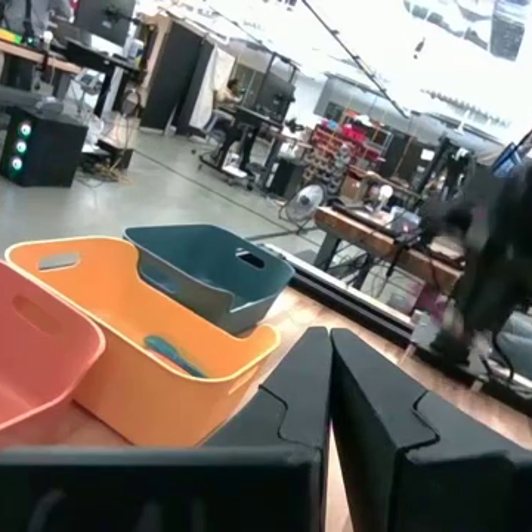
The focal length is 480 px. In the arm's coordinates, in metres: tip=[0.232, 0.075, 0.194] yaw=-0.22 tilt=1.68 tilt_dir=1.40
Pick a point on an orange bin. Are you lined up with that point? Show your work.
Orange bin: at (161, 405)
Where the gripper would land if lowered vertically: below the picture
Offset right in the picture ≈ -0.042 m
Offset up in the picture ≈ 0.180 m
Picture right, in the arm's axes = (cos(yaw), sin(yaw)) = (cos(-0.22), sin(-0.22)) = (0.976, -0.218)
Picture up, in the arm's axes = (-sin(yaw), cos(yaw)) = (0.218, 0.976)
Move = offset right × picture right + offset up × picture up = -0.042 × (0.976, -0.218) + 0.180 × (0.218, 0.976) = (-0.002, 0.185) m
Goal = tip + move = (0.232, 0.075) + (-0.002, 0.185) = (0.230, 0.260) m
Distance to move = √((-0.002)² + 0.185²) = 0.185 m
Lined up (within 0.02 m)? 0.185 ≥ 0.02, so no
